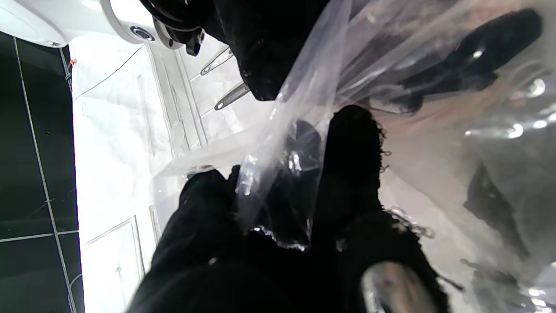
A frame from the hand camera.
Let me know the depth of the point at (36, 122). approximately 200.1 centimeters
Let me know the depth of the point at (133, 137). approximately 71.0 centimeters
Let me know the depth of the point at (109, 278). approximately 61.7 centimeters
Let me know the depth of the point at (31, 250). approximately 176.0 centimeters
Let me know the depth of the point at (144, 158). approximately 67.7 centimeters
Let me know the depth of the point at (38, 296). approximately 170.8 centimeters
